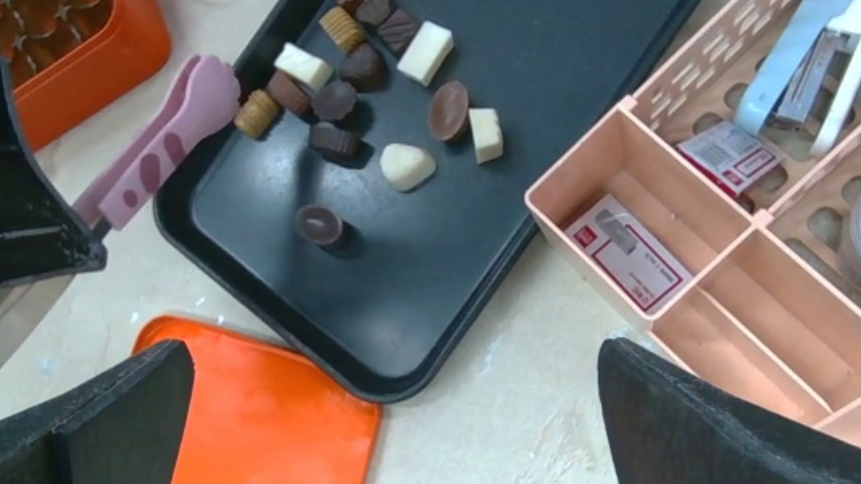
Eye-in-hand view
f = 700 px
With columns numbered from the right edge, is the column shift that would bring the stapler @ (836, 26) to the centre negative or positive? positive
From the camera's view, which way would the stapler have to be slid to move it away from the gripper, left or right? right
